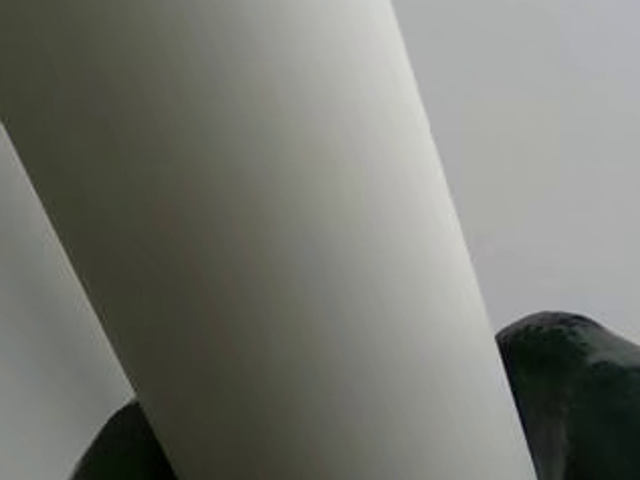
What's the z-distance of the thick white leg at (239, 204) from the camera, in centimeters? 5.8 cm
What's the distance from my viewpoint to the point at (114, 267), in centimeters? 6.1 cm
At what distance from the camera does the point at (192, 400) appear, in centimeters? 6.2 cm
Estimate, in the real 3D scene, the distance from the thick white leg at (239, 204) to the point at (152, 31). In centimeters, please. 1.3 cm
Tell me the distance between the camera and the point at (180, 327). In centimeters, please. 6.0 cm
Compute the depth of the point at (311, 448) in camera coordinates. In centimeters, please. 6.0 cm
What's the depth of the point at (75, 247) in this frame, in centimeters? 6.2 cm
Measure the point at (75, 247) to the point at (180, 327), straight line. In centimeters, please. 1.0 cm
